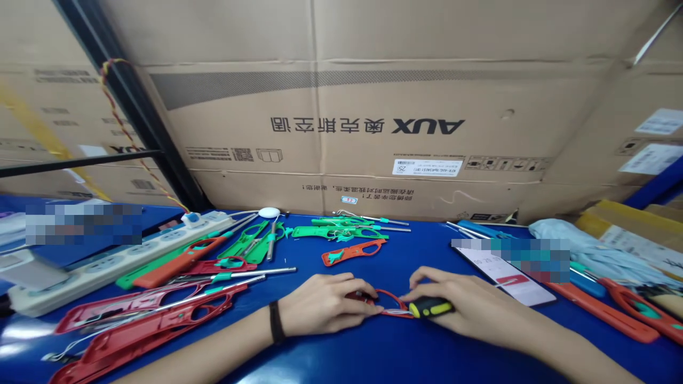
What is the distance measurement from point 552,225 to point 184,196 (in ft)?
3.170

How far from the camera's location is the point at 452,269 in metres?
0.330

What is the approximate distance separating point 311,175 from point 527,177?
0.510 metres

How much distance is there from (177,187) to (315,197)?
1.221 ft

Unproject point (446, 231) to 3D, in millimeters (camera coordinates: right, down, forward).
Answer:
(257, 133, 442)

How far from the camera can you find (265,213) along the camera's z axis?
19.09 inches

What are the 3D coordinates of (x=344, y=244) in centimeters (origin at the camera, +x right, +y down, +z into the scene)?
(-0.5, 15.5, 38.4)

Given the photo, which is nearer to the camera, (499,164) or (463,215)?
(499,164)

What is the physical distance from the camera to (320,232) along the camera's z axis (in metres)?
0.413

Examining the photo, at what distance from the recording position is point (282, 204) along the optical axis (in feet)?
1.656

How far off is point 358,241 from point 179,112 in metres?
0.542

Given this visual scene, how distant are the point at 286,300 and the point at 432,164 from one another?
16.20 inches

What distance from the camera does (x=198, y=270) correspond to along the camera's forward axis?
0.311m

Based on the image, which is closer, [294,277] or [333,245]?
[294,277]

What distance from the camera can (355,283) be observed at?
23.4cm

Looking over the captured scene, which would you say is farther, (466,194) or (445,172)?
(466,194)

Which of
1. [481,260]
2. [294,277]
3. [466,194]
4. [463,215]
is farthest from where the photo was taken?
[463,215]

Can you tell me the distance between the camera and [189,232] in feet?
1.262

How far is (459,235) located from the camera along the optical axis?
0.430 metres

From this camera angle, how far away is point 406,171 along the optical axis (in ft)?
1.293

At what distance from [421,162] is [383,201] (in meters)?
0.158

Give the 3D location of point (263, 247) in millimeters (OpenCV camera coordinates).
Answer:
(-180, 158, 367)

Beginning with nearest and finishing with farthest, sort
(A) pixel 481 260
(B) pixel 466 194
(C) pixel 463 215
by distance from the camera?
(A) pixel 481 260, (B) pixel 466 194, (C) pixel 463 215
